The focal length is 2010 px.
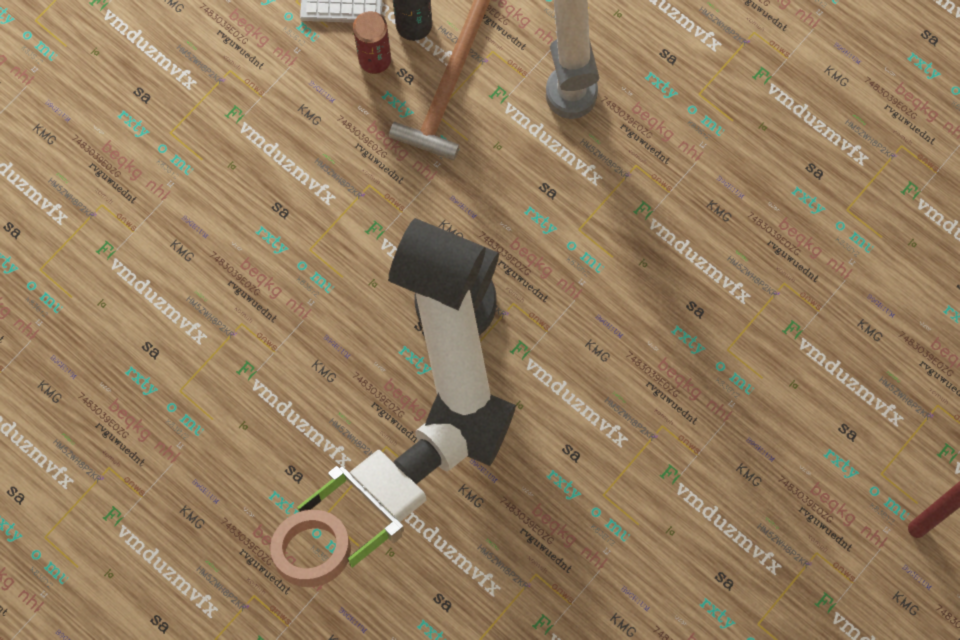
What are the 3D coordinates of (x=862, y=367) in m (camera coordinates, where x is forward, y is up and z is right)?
(3.093, -0.073, 0.588)

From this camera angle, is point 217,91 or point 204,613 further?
point 217,91

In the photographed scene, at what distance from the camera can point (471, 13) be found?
10.589ft

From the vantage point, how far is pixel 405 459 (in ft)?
9.265

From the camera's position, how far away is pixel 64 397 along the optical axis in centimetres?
309.0

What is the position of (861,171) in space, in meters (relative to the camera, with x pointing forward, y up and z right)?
(3.177, 0.235, 0.603)

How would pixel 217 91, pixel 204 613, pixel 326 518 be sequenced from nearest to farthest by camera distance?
1. pixel 326 518
2. pixel 204 613
3. pixel 217 91

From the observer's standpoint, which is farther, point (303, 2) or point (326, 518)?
point (303, 2)

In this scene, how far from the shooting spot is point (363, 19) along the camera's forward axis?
3107mm

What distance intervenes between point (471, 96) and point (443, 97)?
0.052 metres

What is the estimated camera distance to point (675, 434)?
120.77 inches

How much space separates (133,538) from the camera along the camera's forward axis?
3032mm

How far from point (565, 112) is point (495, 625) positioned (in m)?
0.812

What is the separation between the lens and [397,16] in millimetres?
3175

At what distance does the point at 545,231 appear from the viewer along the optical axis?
3155mm

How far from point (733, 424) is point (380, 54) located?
79.6 cm

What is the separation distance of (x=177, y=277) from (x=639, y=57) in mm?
816

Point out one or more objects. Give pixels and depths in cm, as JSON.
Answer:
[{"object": "can", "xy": [372, 42], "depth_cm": 310.1}]
